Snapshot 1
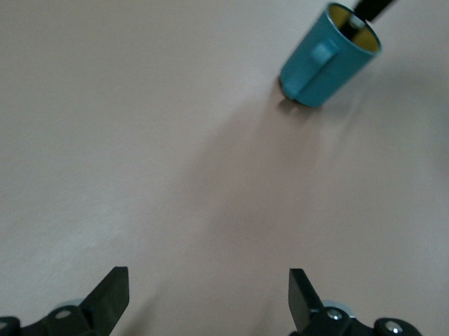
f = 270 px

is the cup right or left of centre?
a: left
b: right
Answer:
b
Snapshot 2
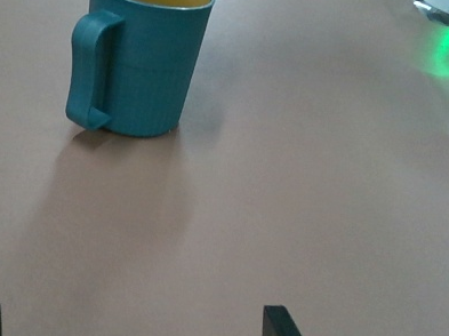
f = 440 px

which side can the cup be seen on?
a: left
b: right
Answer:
a
